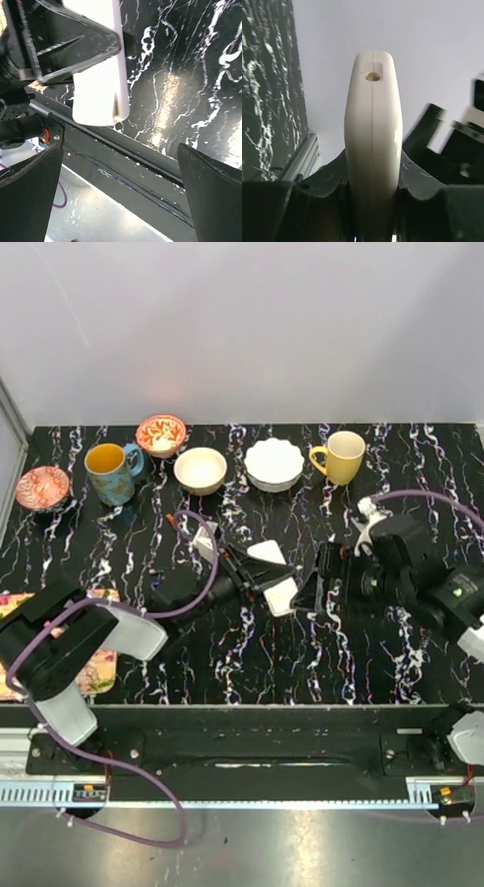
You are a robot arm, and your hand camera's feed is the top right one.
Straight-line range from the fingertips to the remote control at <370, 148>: 3 in.
